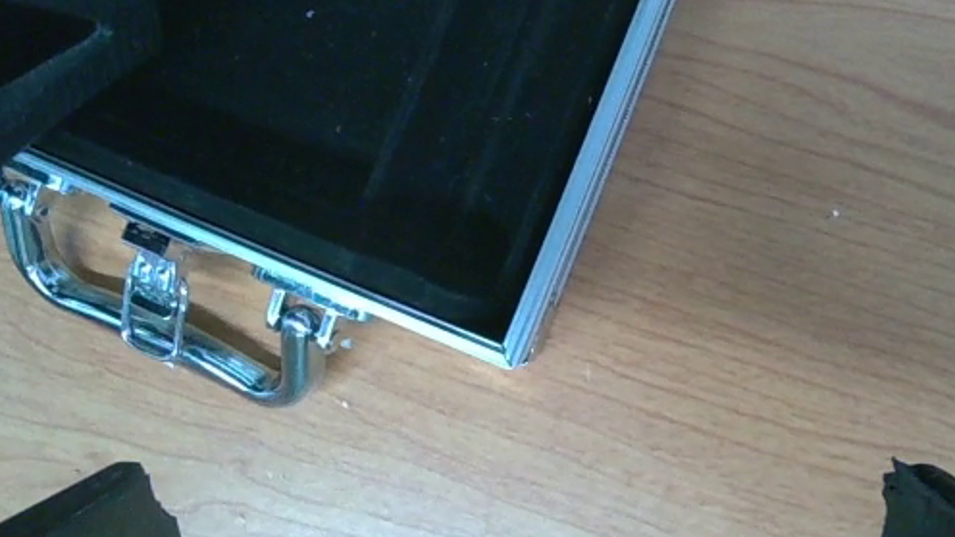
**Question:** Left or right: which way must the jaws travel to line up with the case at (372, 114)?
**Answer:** From what I can see, left.

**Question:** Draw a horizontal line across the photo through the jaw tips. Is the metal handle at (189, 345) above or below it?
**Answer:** The metal handle at (189, 345) appears above the jaw tips in the photo.

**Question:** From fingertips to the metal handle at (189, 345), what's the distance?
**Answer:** 5.8 inches away.

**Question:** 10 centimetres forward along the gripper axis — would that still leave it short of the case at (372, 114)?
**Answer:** yes

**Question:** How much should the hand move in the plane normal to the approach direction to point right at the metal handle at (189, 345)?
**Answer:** Shift 3.7 inches left and 1.9 inches down.

